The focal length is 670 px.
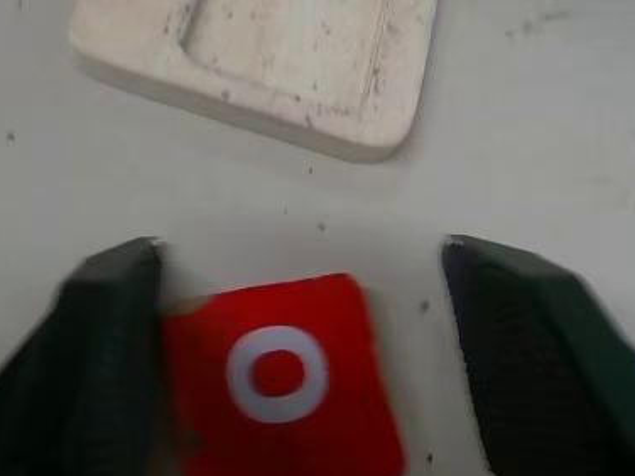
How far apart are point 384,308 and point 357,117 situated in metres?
0.031

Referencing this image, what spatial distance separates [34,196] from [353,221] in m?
0.050

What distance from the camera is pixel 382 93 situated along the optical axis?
11.3 cm

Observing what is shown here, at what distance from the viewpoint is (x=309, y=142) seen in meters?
0.109

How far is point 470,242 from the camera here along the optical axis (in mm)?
108

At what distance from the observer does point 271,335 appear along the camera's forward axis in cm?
9.3

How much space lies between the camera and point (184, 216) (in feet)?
0.334

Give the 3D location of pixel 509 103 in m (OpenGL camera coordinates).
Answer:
(0.034, 0.024, -0.124)

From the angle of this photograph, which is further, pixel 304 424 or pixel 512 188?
pixel 512 188

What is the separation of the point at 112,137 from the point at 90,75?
0.011 metres

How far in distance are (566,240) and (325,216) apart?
43mm

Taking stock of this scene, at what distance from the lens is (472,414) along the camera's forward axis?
0.348ft

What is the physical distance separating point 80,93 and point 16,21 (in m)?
0.017

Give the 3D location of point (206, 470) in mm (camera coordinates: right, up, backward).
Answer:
(-14, -30, -88)

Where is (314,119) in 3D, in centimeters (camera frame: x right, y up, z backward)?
(0.0, 1.9, -10.8)

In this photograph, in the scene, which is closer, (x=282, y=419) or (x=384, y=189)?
(x=282, y=419)

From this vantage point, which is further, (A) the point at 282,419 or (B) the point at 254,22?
(B) the point at 254,22

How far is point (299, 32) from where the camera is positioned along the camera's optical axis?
0.115 metres

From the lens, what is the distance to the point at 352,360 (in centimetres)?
9.5

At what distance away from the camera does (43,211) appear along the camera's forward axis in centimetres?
9.6
